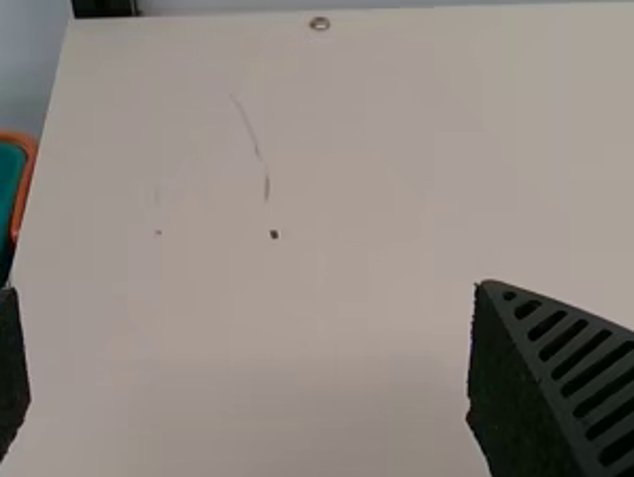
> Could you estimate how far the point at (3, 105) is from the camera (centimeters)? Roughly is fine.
66
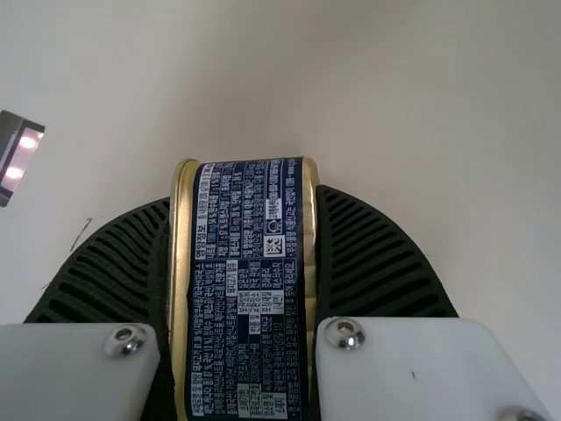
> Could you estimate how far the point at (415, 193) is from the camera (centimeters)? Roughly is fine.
14
